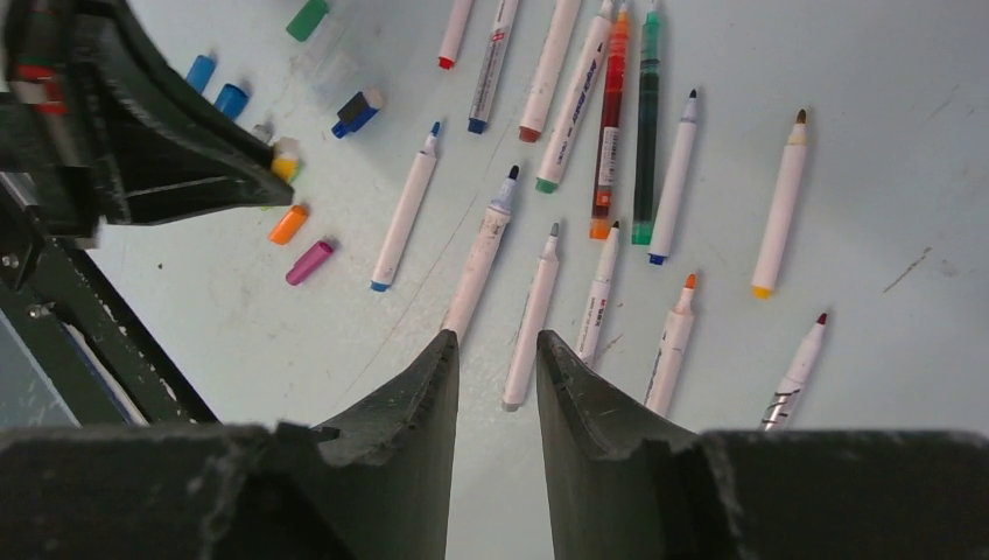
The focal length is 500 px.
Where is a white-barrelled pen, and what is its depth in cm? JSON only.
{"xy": [540, 292], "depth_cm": 28.0}
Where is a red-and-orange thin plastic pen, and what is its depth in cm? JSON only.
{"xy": [605, 169], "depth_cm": 26.0}
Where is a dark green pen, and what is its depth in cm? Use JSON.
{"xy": [650, 28], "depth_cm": 24.9}
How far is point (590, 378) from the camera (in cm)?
10.4
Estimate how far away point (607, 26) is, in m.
0.256
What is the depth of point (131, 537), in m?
0.031
